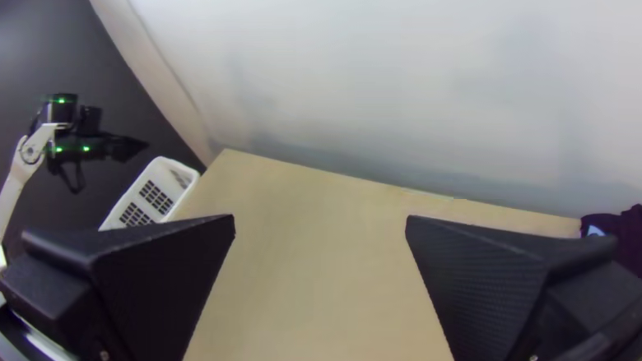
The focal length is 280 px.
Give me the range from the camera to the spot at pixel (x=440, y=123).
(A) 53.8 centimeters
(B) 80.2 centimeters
(A) 53.8 centimeters

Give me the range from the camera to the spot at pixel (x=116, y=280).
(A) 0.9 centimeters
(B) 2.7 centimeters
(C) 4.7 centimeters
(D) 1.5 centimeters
(C) 4.7 centimeters

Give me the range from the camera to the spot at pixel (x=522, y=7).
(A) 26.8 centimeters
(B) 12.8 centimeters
(A) 26.8 centimeters

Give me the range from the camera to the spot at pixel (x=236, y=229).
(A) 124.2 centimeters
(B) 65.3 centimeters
(B) 65.3 centimeters

